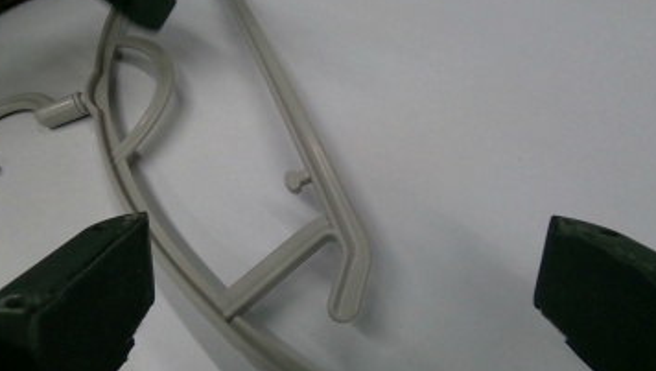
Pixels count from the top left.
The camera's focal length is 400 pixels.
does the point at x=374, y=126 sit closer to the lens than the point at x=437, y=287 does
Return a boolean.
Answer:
false
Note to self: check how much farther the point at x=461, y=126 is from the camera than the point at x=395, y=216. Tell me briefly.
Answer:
The point at x=461, y=126 is 29 millimeters farther back.
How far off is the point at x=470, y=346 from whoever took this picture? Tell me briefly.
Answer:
The depth is 137 millimeters.
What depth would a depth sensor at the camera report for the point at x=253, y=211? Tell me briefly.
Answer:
Roughly 177 millimeters.
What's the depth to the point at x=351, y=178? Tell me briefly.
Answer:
About 184 millimeters.
